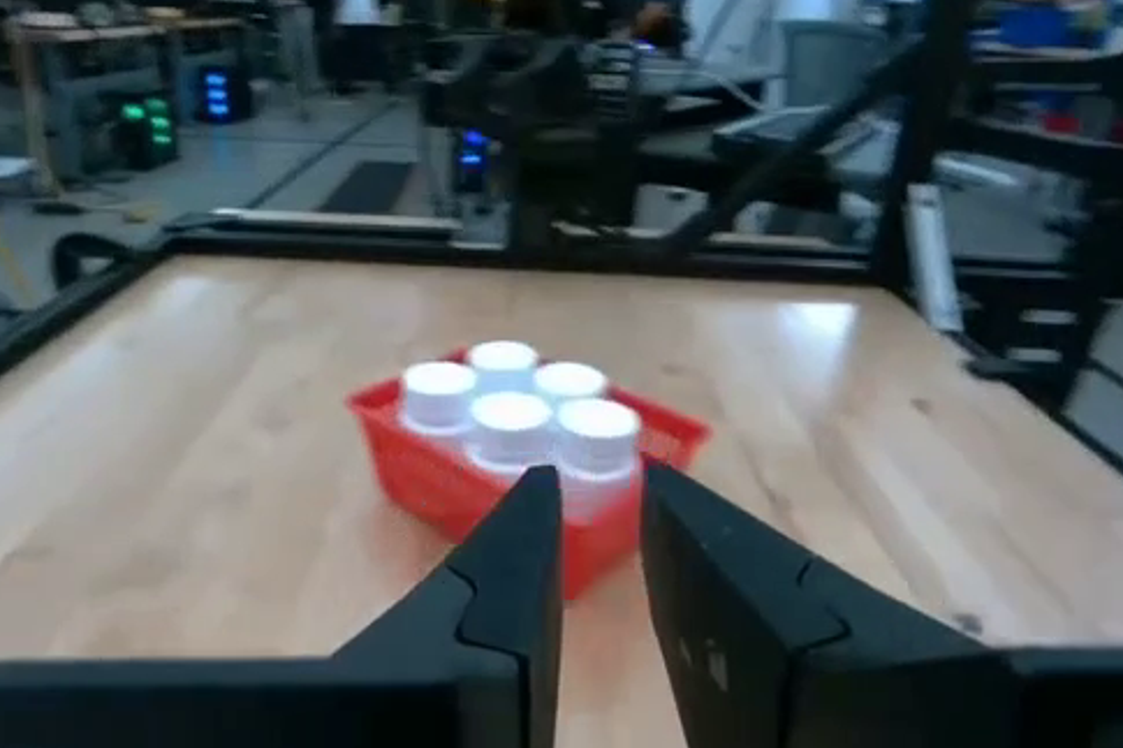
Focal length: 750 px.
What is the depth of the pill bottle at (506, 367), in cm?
38.1
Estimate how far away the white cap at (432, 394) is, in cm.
36.9
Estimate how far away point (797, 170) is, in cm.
71.3
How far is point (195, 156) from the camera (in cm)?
403.9
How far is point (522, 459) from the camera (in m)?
0.338
